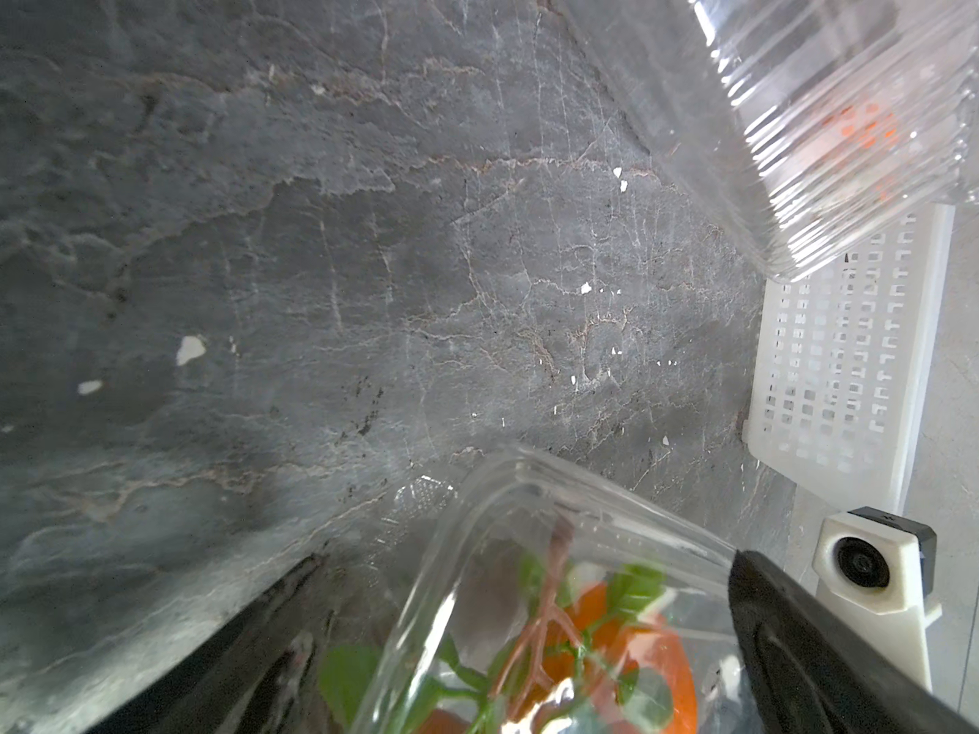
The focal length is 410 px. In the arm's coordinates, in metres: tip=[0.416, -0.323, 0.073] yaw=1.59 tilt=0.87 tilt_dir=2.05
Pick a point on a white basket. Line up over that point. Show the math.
White basket: pixel (848, 325)
Where the gripper would land: (412, 504)
Offset right in the picture ≈ 0.296 m
Offset up in the picture ≈ 0.041 m
Picture right, in the arm's axes = (cos(yaw), sin(yaw)) = (cos(1.59), sin(1.59)) = (-0.019, 1.000)
Picture up, in the arm's axes = (-sin(yaw), cos(yaw)) = (-1.000, -0.019)
Move = offset right × picture right + offset up × picture up = 0.296 × (-0.019, 1.000) + 0.041 × (-1.000, -0.019) = (-0.047, 0.295) m
Goal = tip + move = (0.416, -0.323) + (-0.047, 0.295) = (0.369, -0.028) m
Length of the move = √((-0.047)² + 0.295²) = 0.299 m
Lined up to begin with (within 0.02 m)? 0.299 ≥ 0.02, so no
